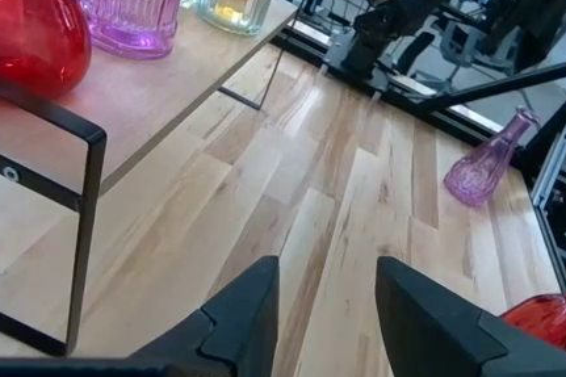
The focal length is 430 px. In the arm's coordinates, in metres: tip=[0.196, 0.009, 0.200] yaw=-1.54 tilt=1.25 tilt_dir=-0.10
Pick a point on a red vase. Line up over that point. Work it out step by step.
Red vase: pixel (7, 16)
Spot straight below the gripper: below the picture
Offset right in the picture ≈ -0.142 m
Offset up in the picture ≈ 0.129 m
Picture right, in the arm's axes = (cos(yaw), sin(yaw)) = (cos(-1.54), sin(-1.54)) = (0.031, -1.000)
Picture up, in the arm's axes = (-sin(yaw), cos(yaw)) = (1.000, 0.031)
Move = offset right · picture right + offset up · picture up = -0.142 · (0.031, -1.000) + 0.129 · (1.000, 0.031) = (0.125, 0.146) m
Goal = tip + move = (0.196, 0.009) + (0.125, 0.146) = (0.321, 0.155) m
Distance to move = √(0.125² + 0.146²) = 0.192 m
Lined up already (within 0.02 m)? 0.192 ≥ 0.02, so no
